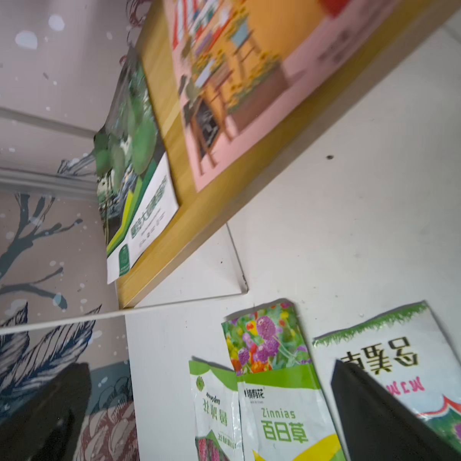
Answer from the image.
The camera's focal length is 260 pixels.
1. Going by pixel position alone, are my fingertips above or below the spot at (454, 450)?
above
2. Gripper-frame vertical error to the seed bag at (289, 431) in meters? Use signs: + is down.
0.206
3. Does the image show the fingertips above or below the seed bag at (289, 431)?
above
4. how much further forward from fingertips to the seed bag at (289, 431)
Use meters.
0.089
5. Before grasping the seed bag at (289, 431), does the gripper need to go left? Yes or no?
no
